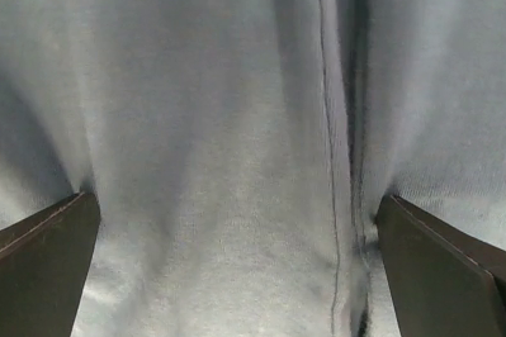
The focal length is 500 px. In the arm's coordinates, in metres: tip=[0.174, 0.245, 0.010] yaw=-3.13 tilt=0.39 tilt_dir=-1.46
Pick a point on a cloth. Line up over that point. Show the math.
Cloth: pixel (214, 100)
Spot straight below the gripper: (232, 210)
Offset right in the picture ≈ -0.005 m
Offset up in the picture ≈ 0.035 m
Picture right, in the arm's axes = (cos(yaw), sin(yaw)) = (cos(-3.13), sin(-3.13)) = (-1.000, -0.012)
Picture up, in the arm's axes = (-sin(yaw), cos(yaw)) = (0.012, -1.000)
Move = offset right × picture right + offset up × picture up = -0.005 × (-1.000, -0.012) + 0.035 × (0.012, -1.000) = (0.005, -0.035) m
Goal = tip + move = (0.174, 0.245) + (0.005, -0.035) = (0.179, 0.210) m
Distance to move = √(0.005² + (-0.035)²) = 0.035 m
Lined up to begin with (within 0.02 m)? 0.035 ≥ 0.02, so no
